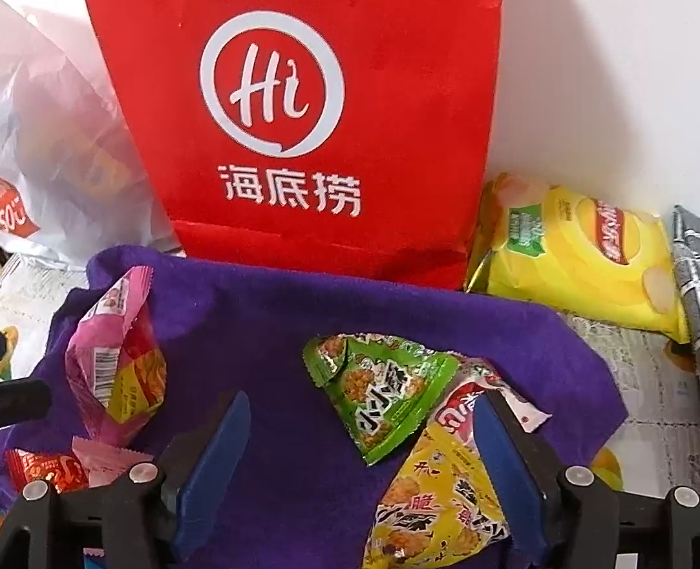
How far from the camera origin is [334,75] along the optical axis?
169 millimetres

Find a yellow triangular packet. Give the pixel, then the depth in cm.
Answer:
(432, 513), 13.9 cm

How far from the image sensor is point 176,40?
0.17m

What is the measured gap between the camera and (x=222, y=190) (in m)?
0.25

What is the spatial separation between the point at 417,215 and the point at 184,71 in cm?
15.5

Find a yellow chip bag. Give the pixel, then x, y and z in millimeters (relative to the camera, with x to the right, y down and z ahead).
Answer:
[580, 260], at (158, -17, 240)

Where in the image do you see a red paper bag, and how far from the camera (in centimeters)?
(302, 66), 17.0 centimeters

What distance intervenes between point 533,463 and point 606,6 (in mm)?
289

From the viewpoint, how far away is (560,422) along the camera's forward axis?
18.4 cm

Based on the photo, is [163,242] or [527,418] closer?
[527,418]

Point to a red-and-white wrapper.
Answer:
(467, 403)

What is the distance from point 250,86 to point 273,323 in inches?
6.03

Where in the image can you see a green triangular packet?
(386,396)

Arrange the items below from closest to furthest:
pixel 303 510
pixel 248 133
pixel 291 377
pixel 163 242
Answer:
1. pixel 303 510
2. pixel 248 133
3. pixel 291 377
4. pixel 163 242

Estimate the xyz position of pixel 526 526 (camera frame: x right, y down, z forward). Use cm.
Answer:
(3.6, 4.9, 6.5)

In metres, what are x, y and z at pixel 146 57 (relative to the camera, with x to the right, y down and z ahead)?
(-0.118, -0.131, 0.181)

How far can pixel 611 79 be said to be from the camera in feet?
0.72

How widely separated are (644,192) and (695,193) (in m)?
0.06

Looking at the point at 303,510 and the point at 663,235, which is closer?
the point at 303,510

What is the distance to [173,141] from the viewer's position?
226 mm

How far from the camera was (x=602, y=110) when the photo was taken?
0.24 metres

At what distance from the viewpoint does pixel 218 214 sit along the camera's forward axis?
268 millimetres
